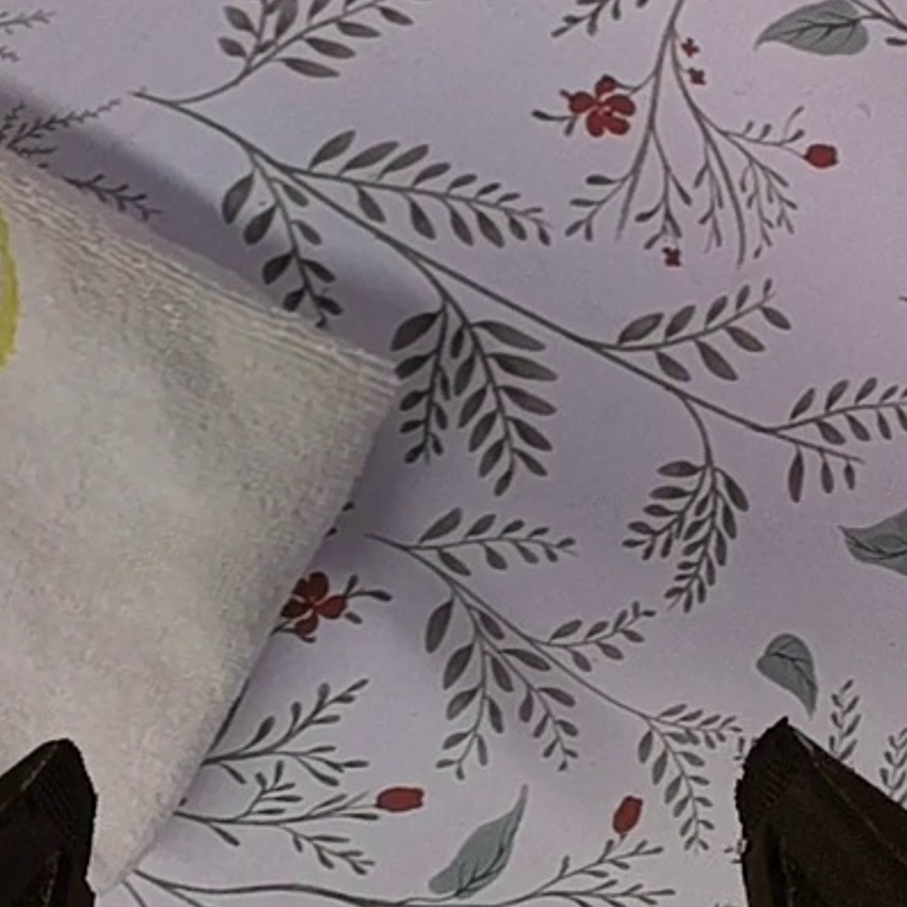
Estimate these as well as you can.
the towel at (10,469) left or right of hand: left
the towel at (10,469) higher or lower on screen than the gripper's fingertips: higher
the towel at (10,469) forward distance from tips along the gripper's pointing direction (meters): 0.050
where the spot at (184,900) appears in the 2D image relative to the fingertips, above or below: below
